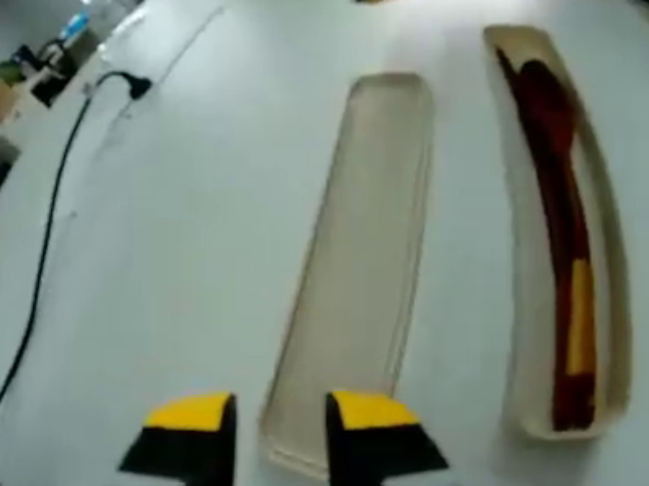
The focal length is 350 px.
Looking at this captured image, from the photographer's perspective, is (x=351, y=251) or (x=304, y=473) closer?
(x=304, y=473)

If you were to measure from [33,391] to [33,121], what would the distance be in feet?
8.858

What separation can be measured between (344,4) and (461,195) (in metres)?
0.270

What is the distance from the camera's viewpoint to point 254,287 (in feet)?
0.599

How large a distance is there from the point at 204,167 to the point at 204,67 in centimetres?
17.4

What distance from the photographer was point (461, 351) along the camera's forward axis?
13.4 centimetres

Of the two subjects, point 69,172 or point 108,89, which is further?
point 108,89

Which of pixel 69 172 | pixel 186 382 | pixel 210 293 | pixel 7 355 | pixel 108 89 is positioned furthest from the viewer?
pixel 108 89

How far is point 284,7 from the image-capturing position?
0.346 meters

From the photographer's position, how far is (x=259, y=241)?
7.69 inches

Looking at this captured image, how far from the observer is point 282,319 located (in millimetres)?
168

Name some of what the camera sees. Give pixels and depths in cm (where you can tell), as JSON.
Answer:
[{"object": "dark red-brown spoon", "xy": [548, 133], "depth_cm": 14.4}, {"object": "white table", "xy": [192, 182], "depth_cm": 24.3}, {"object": "black cable", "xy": [41, 264]}]

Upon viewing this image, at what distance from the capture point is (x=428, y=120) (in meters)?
0.194

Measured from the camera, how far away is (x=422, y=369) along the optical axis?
136 mm

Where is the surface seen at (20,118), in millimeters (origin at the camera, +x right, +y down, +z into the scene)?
(-2240, -963, 1674)

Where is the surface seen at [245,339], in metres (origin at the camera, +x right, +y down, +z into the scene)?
(-0.041, 0.050, 0.170)

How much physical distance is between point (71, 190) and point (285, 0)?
1.193ft

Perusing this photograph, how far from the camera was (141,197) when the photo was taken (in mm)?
261
